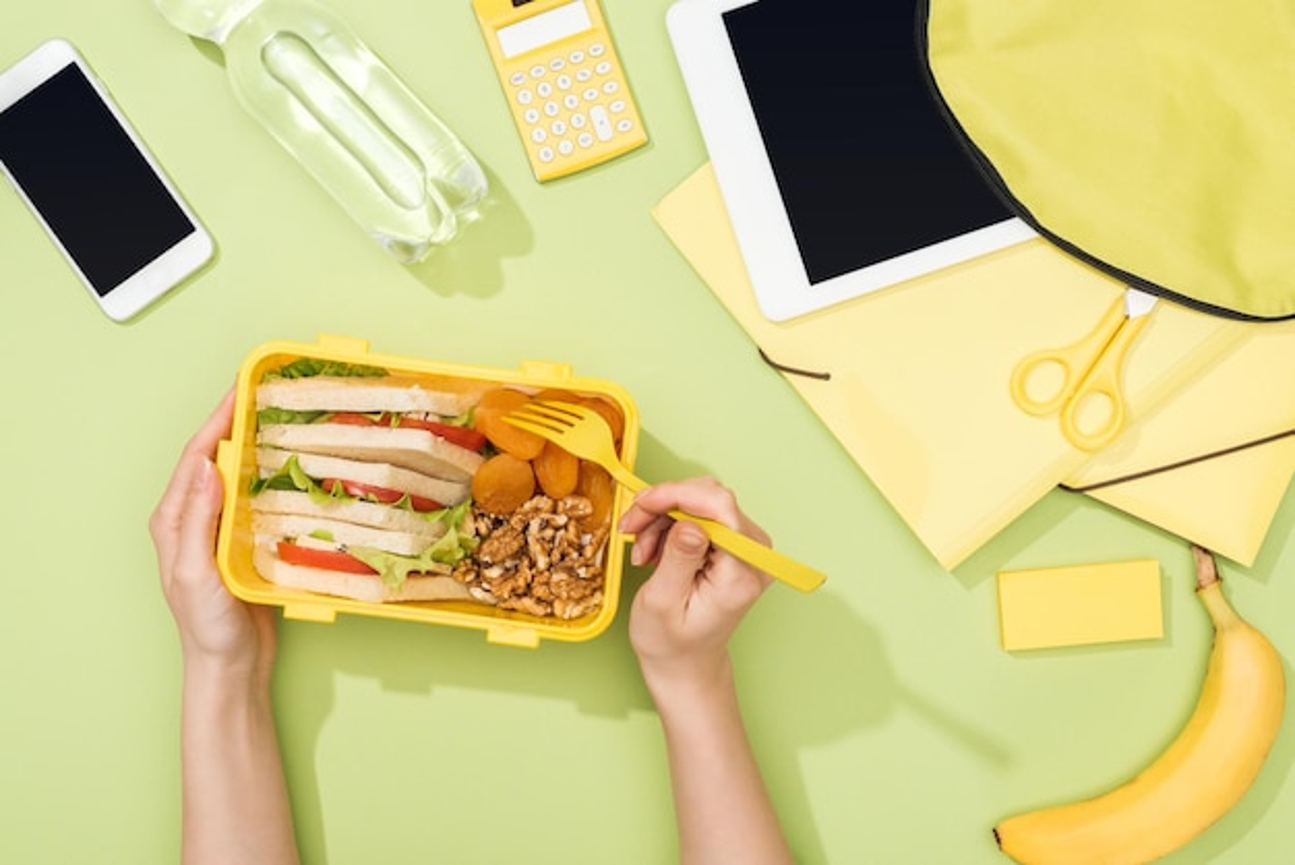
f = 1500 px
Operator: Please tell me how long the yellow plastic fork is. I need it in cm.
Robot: 16.9
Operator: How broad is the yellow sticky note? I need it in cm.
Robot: 4.3
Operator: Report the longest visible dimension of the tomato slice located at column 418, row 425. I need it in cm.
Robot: 7.9
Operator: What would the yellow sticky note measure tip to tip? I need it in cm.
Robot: 8.7
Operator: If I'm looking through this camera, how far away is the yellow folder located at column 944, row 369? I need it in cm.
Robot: 80.5
